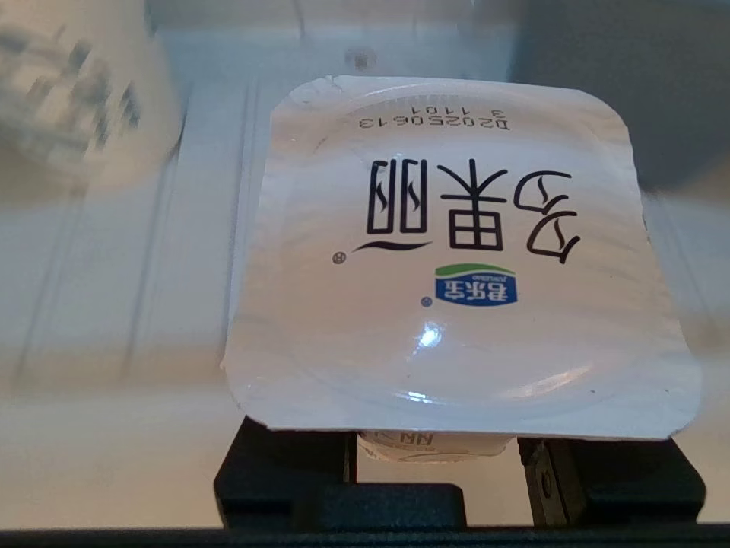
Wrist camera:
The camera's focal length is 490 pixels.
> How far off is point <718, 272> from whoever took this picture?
Roughly 166 millimetres.
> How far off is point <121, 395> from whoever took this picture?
Roughly 150 millimetres.
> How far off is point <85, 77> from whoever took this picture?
Roughly 146 millimetres.
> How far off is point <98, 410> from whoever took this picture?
Roughly 148 millimetres.
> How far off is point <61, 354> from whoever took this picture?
Roughly 157 millimetres.
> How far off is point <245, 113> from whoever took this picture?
Roughly 203 millimetres.
